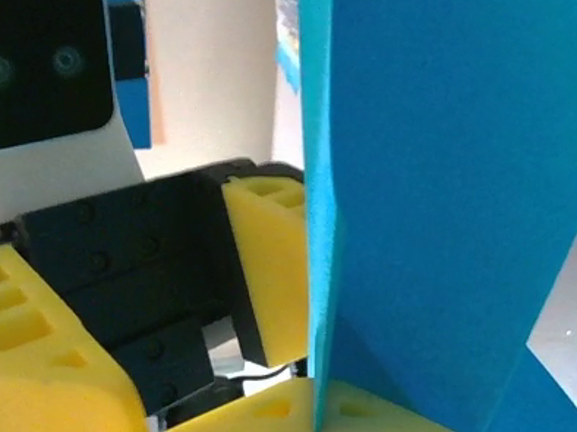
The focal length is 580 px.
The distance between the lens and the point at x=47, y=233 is 156 mm.
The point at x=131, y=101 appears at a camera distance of 624 mm.
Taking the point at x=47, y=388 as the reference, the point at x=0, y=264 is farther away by 36 mm.
